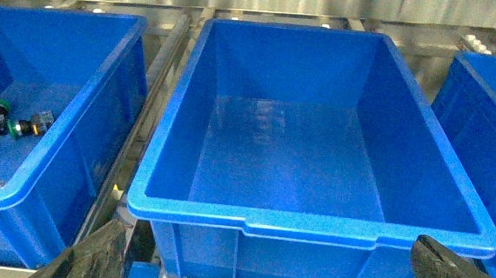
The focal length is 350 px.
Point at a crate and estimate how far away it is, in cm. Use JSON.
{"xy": [298, 166], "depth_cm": 62.9}
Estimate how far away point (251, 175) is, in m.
0.609
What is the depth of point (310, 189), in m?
0.586
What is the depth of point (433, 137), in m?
0.426
